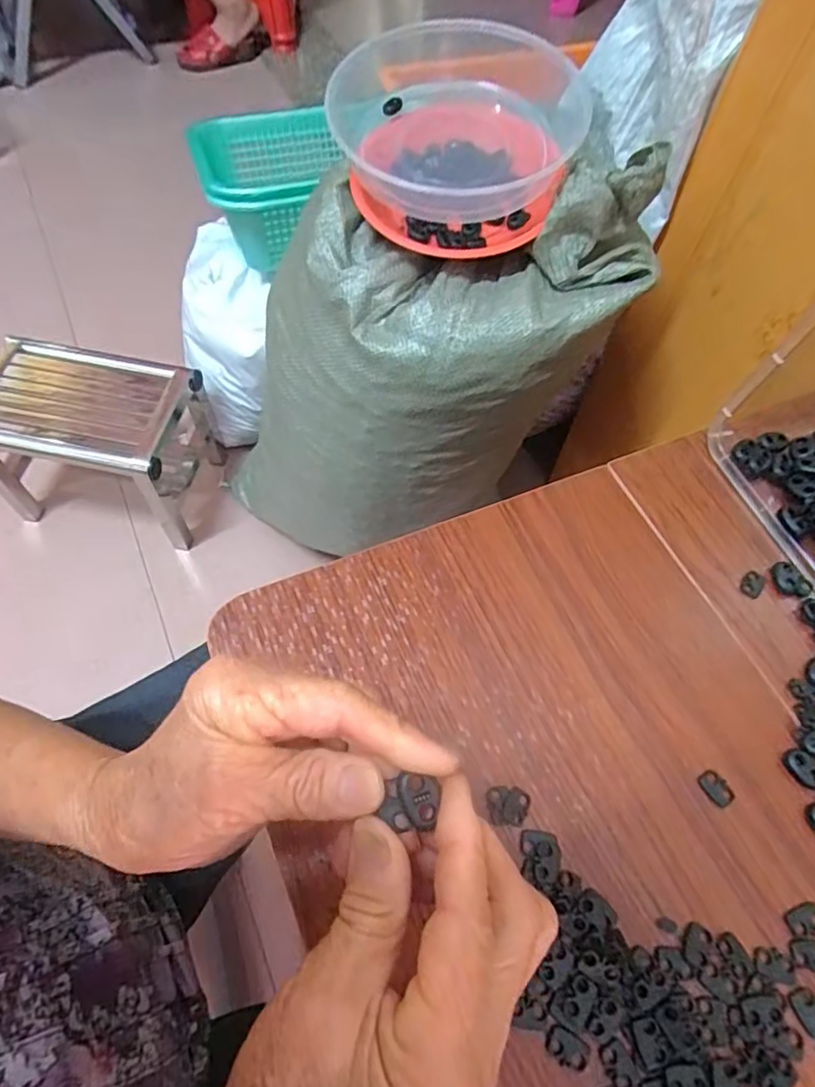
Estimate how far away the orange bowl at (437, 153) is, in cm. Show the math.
Opposite edges: (349, 180), (562, 180)
Actual span ≈ 19.6 cm
Span in the image = 562 - 349 = 213 px
Focal length ≈ 580 px
Distance from the camera = focal length × actual span / span in the image = 580 × 19.6 / 213 = 53.4 cm
